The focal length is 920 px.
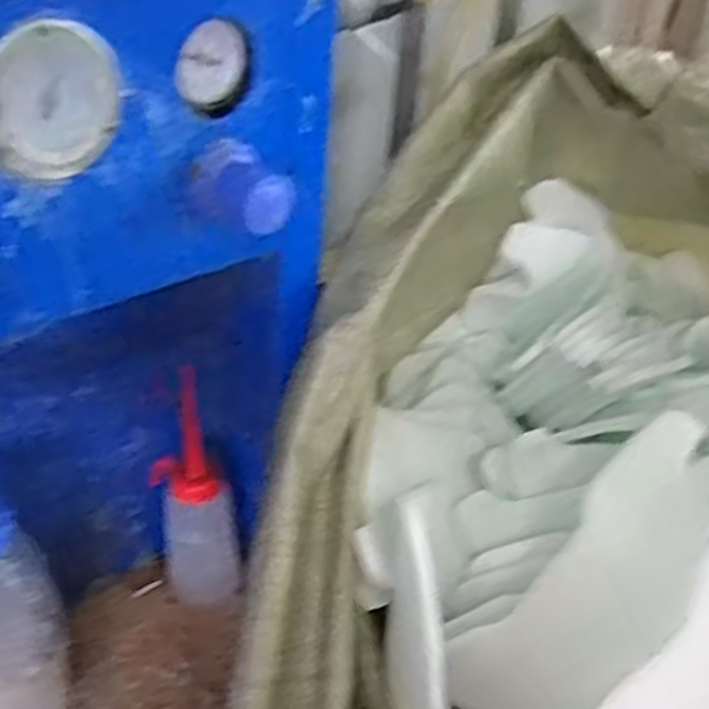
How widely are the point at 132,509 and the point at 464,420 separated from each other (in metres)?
0.257

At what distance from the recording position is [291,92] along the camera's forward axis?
0.467m

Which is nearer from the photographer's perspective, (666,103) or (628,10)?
(666,103)

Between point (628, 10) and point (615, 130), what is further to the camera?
point (628, 10)

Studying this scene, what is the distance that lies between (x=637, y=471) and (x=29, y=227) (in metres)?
0.372

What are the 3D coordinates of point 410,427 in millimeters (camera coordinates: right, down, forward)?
(40, 54, 658)

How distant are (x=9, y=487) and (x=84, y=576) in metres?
0.104

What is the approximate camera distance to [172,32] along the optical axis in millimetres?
414

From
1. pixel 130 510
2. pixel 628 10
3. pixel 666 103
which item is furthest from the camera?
pixel 628 10

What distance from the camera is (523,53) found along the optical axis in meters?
0.594

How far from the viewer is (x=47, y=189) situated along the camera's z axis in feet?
1.311

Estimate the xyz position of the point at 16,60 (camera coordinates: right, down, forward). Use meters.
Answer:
(-0.127, -0.107, 0.368)

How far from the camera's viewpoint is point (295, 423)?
0.500 metres

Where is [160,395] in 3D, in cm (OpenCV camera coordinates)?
(-13.6, 3.1, 64.9)

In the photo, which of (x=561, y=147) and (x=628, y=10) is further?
(x=628, y=10)

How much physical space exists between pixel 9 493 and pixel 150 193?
26.0cm

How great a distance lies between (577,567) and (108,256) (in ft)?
1.105

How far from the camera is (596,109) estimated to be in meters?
0.624

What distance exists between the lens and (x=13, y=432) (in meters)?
0.578

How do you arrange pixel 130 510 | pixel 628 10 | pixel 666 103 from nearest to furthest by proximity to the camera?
1. pixel 666 103
2. pixel 130 510
3. pixel 628 10

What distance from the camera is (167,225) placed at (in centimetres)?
44.6

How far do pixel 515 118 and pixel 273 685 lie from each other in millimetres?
350

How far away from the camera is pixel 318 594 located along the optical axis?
51.3 centimetres
